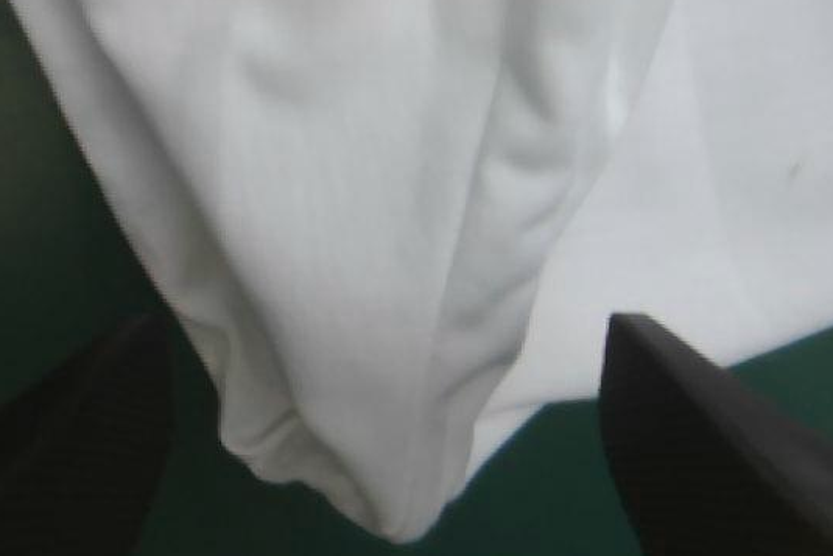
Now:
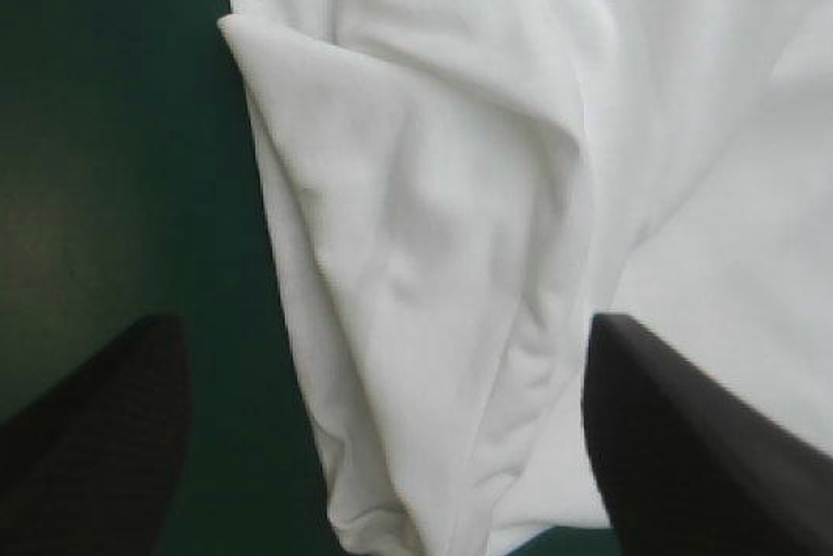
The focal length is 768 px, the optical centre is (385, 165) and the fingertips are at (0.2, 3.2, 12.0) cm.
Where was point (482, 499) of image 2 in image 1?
[456, 414]
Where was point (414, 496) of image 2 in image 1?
[343, 438]
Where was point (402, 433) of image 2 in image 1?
[308, 341]
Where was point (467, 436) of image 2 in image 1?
[422, 328]
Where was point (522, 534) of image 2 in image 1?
[520, 416]
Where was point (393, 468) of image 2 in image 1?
[301, 398]
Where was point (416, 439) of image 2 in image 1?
[334, 346]
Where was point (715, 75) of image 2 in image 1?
out of view
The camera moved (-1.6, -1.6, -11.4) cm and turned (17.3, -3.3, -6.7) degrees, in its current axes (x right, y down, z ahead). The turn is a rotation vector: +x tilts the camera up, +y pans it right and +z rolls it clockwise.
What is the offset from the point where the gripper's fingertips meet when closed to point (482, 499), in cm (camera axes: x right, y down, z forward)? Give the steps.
Same point in image 1: (456, 414)
Lens distortion: small
Corrected for the turn = (456, 414) rotated by (-17.3, 3.3, 6.7) degrees = (467, 722)
Disparity in y = 722 - 499 = 223 px
Pixels from centre = 722 - 165 = 557 px
Depth = (focal length * move down - pixels from centre * move ahead) / disparity = (768 * (-1.6) - 557 * (-11.4)) / 223 = (-1228.8 - (-6349.8)) / 223 = 5121 / 223 = 23.0 cm
Right of the camera = (x - centre x) * depth / focal length = (482 - 385) * 23.0 / 768 = 2.9 cm
Down from the camera = (y - centre y) * depth / focal length = (499 - 165) * 23.0 / 768 = 10.0 cm
Offset = (right, down, depth) - fingertips = (2.9, 10.0, 23.0) - (0.2, 3.2, 12.0) = (2.7, 6.8, 11.0) cm
Between the fingers? no
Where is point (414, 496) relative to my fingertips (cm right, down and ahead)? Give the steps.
Same point in image 1: (343, 438)
Lens distortion: small
Corrected for the turn = (343, 438) rotated by (-17.3, 3.3, 6.7) degrees = (332, 733)
Disparity in y = 733 - 496 = 237 px
Pixels from centre = 733 - 165 = 568 px
Depth = (focal length * move down - pixels from centre * move ahead) / disparity = (768 * (-1.6) - 568 * (-11.4)) / 237 = (-1228.8 - (-6475.2)) / 237 = 5246.4 / 237 = 22.1 cm
Right of the camera = (x - centre x) * depth / focal length = (414 - 385) * 22.1 / 768 = 0.8 cm
Down from the camera = (y - centre y) * depth / focal length = (496 - 165) * 22.1 / 768 = 9.5 cm
Offset = (right, down, depth) - fingertips = (0.8, 9.5, 22.1) - (0.2, 3.2, 12.0) = (0.6, 6.3, 10.1) cm
Between the fingers? no
